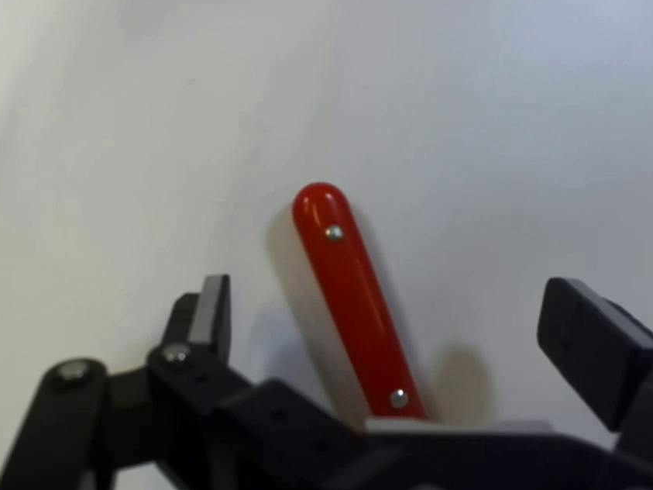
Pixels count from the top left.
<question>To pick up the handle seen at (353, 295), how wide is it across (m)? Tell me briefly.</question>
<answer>The physical width of the handle seen at (353, 295) comes out to 0.016 metres.</answer>
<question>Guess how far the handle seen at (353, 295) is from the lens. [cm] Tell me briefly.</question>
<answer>The camera sees the handle seen at (353, 295) at a depth of 16.7 centimetres.</answer>
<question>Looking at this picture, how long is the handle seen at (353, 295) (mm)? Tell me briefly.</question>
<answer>At full length, the handle seen at (353, 295) measures close to 73 millimetres.</answer>
